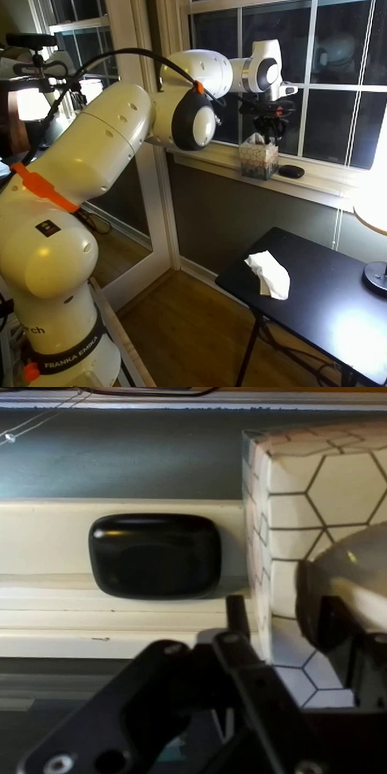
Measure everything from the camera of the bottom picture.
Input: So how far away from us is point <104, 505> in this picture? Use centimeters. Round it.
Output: Looks like 27 centimeters.
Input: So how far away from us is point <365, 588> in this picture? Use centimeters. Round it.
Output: Looks like 15 centimeters.
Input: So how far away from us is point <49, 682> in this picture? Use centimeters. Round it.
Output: Looks like 27 centimeters.
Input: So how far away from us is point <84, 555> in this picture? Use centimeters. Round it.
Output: Looks like 29 centimeters.
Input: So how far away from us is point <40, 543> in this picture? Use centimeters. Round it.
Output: Looks like 29 centimeters.
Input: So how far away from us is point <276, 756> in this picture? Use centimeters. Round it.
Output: Looks like 7 centimeters.
